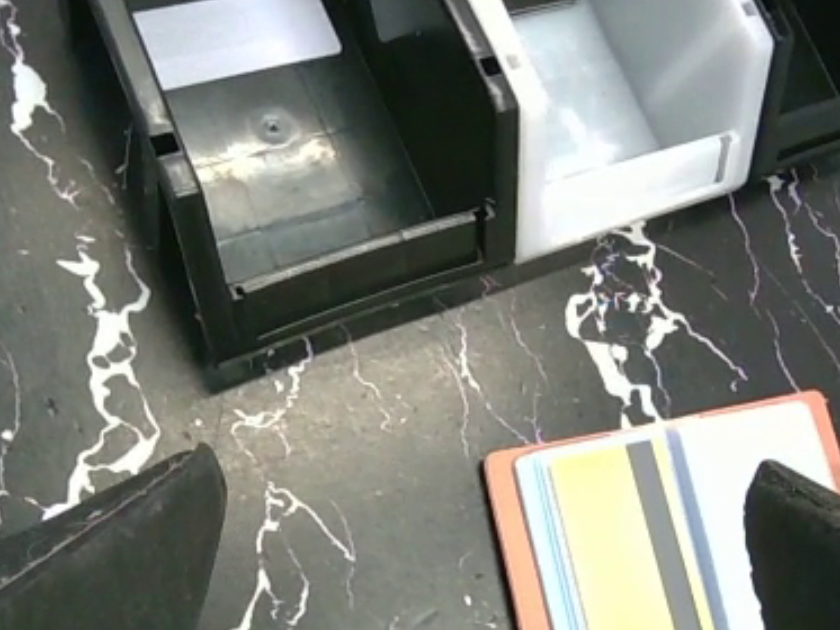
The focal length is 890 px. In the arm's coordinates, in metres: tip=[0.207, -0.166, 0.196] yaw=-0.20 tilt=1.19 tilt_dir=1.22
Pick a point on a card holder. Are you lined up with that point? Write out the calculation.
Card holder: at (514, 574)
Spot straight below the gripper: (304, 555)
Gap right in the picture ≈ 0.077 m
Gap up in the picture ≈ -0.005 m
Picture right, in the arm's axes = (cos(yaw), sin(yaw)) = (cos(-0.20), sin(-0.20)) = (0.980, -0.199)
Picture up, in the arm's axes = (-sin(yaw), cos(yaw)) = (0.199, 0.980)
Move = gap right · picture right + gap up · picture up = 0.077 · (0.980, -0.199) + (-0.005) · (0.199, 0.980) = (0.074, -0.020) m
New position = tip + move = (0.207, -0.166) + (0.074, -0.020) = (0.281, -0.186) m
Length of the move = √(0.074² + (-0.020)²) = 0.077 m
Lined up (within 0.02 m)? 0.077 ≥ 0.02, so no
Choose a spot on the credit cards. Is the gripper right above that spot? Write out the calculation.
Credit cards: at (676, 574)
Spot straight below the gripper: (304, 555)
Gap right in the picture ≈ 0.145 m
Gap up in the picture ≈ -0.003 m
Picture right, in the arm's axes = (cos(yaw), sin(yaw)) = (cos(-0.20), sin(-0.20)) = (0.980, -0.199)
Picture up, in the arm's axes = (-sin(yaw), cos(yaw)) = (0.199, 0.980)
Move = gap right · picture right + gap up · picture up = 0.145 · (0.980, -0.199) + (-0.003) · (0.199, 0.980) = (0.142, -0.032) m
New position = tip + move = (0.207, -0.166) + (0.142, -0.032) = (0.349, -0.198) m
Length of the move = √(0.142² + (-0.032)²) = 0.146 m
Lined up (within 0.02 m)? 0.146 ≥ 0.02, so no
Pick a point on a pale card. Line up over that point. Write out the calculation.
Pale card: at (237, 34)
Spot straight below the gripper: (304, 555)
Gap right in the picture ≈ -0.042 m
Gap up in the picture ≈ 0.205 m
Picture right, in the arm's axes = (cos(yaw), sin(yaw)) = (cos(-0.20), sin(-0.20)) = (0.980, -0.199)
Picture up, in the arm's axes = (-sin(yaw), cos(yaw)) = (0.199, 0.980)
Move = gap right · picture right + gap up · picture up = -0.042 · (0.980, -0.199) + 0.205 · (0.199, 0.980) = (0.000, 0.209) m
New position = tip + move = (0.207, -0.166) + (0.000, 0.209) = (0.207, 0.043) m
Length of the move = √(0.000² + 0.209²) = 0.209 m
Already lined up (within 0.02 m)? 0.209 ≥ 0.02, so no
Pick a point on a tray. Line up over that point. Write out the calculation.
Tray: at (435, 79)
Spot straight below the gripper: (304, 555)
Gap right in the picture ≈ 0.029 m
Gap up in the picture ≈ 0.170 m
Picture right, in the arm's axes = (cos(yaw), sin(yaw)) = (cos(-0.20), sin(-0.20)) = (0.980, -0.199)
Picture up, in the arm's axes = (-sin(yaw), cos(yaw)) = (0.199, 0.980)
Move = gap right · picture right + gap up · picture up = 0.029 · (0.980, -0.199) + 0.170 · (0.199, 0.980) = (0.062, 0.161) m
New position = tip + move = (0.207, -0.166) + (0.062, 0.161) = (0.269, -0.005) m
Length of the move = √(0.062² + 0.161²) = 0.173 m
Already lined up (within 0.02 m)? 0.173 ≥ 0.02, so no
